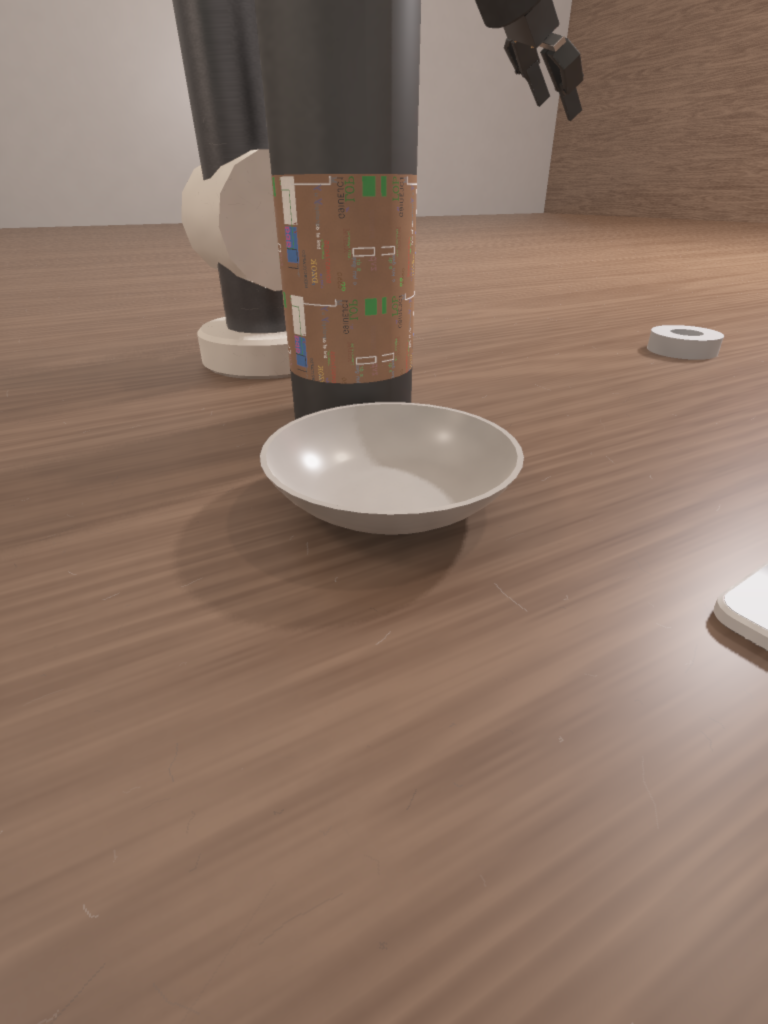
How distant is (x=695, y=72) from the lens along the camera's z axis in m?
2.692

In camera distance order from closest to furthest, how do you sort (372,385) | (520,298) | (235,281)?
(372,385) → (235,281) → (520,298)

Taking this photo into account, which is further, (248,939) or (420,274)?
(420,274)

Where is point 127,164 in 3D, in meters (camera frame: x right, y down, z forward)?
(-1.236, -1.675, 2.550)

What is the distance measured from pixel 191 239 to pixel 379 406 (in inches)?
11.89

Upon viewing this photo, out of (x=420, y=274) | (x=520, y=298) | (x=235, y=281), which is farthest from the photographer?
(x=420, y=274)

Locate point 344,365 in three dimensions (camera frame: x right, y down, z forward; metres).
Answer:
(-0.025, -0.094, 0.339)

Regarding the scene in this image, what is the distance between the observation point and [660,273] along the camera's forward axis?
3.521 feet

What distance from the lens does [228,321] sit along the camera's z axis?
496 mm

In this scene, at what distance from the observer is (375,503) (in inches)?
11.18

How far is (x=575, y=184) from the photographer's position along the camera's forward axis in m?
3.470

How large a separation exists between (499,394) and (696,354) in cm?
24.0

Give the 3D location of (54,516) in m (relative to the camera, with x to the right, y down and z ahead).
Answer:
(-0.175, 0.002, 0.281)

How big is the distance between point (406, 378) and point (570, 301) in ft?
1.863

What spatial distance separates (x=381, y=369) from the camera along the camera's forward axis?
346mm

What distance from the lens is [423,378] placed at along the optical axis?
48.4cm

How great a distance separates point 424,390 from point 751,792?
36.2 centimetres

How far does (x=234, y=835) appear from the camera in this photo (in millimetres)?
142

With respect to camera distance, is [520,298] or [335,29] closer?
[335,29]

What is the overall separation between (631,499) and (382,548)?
14.6cm

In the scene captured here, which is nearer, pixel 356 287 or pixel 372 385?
pixel 356 287

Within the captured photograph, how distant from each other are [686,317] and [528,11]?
403mm

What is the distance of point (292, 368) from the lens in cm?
36.5
